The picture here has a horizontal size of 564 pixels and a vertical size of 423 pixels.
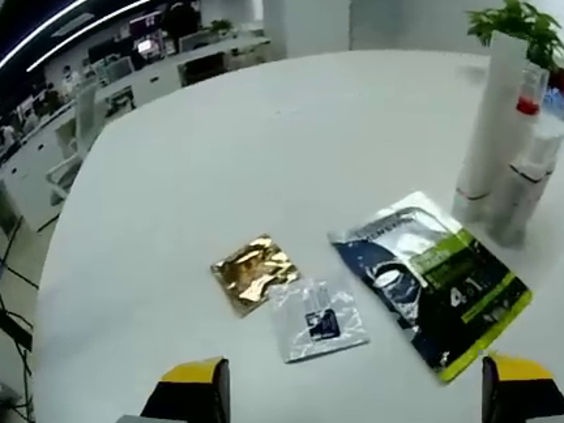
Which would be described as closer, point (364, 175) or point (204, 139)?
point (364, 175)

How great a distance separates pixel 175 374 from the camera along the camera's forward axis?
0.090m

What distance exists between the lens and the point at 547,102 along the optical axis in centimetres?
45.4

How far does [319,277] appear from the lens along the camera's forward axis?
8.57 inches

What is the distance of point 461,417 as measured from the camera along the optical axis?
0.110 m

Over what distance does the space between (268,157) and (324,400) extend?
0.999 feet

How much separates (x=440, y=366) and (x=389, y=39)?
3261 mm

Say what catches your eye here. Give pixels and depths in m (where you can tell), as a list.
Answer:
- tube (487, 116): 0.160 m
- clear sachet (319, 320)
- gold sachet (255, 272): 0.235 m

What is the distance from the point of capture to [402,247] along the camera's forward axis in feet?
0.722

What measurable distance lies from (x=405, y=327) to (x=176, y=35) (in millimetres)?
4261

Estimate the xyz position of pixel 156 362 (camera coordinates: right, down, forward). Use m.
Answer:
(-0.111, 0.115, 0.185)

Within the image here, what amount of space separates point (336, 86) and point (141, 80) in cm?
189.3

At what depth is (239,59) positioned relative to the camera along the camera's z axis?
304.8cm

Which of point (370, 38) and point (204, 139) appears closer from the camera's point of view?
point (204, 139)

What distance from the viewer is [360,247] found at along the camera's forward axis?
0.754 feet

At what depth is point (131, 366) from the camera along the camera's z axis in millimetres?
185

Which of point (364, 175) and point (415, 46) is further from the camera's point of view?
point (415, 46)

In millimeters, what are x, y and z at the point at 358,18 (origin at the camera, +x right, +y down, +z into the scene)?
(745, -2382, 2692)
